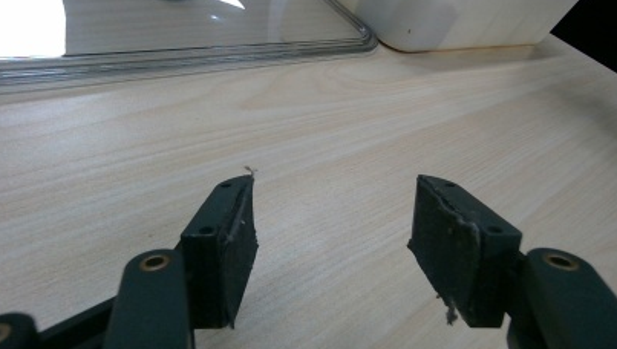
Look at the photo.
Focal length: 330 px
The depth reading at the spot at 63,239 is 115 mm.
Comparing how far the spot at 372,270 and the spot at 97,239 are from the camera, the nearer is the spot at 97,239.
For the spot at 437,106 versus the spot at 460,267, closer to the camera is the spot at 460,267.
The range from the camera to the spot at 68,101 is 154 mm.
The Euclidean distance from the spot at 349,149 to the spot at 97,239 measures 129 mm.
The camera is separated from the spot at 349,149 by 190 mm.
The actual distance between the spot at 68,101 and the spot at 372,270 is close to 159 mm.
